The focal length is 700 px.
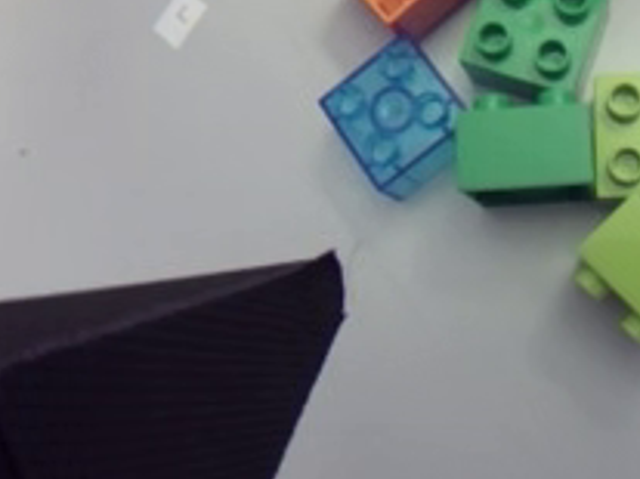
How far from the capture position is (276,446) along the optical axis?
3.76 inches

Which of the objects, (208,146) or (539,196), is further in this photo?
(208,146)

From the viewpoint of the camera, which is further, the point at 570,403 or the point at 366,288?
the point at 366,288

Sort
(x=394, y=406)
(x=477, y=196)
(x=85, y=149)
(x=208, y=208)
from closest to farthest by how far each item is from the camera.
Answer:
1. (x=477, y=196)
2. (x=394, y=406)
3. (x=208, y=208)
4. (x=85, y=149)

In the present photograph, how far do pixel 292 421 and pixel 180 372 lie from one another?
0.03 meters

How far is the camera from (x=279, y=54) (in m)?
0.22

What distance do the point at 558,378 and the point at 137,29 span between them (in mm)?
180

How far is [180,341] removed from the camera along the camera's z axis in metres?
0.07

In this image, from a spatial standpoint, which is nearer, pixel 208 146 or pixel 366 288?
pixel 366 288

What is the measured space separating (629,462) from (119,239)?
171 mm

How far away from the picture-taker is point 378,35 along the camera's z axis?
203mm

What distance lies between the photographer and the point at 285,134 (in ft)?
0.70

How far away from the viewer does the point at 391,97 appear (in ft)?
0.59

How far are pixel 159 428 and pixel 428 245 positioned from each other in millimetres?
132

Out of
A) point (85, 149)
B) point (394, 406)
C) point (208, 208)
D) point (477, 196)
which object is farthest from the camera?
point (85, 149)

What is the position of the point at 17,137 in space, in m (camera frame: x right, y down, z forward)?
(-0.123, -0.033, 0.261)

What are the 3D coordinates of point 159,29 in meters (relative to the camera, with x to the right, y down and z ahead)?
(-0.059, -0.069, 0.236)

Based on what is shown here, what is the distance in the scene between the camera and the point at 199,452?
77 millimetres

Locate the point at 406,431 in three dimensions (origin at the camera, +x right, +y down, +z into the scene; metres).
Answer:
(0.021, 0.054, 0.192)

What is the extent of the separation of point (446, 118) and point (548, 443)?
0.297 ft

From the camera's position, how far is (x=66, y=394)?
0.190 ft

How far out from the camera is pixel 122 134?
9.37 inches

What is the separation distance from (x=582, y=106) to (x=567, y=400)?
0.259 ft
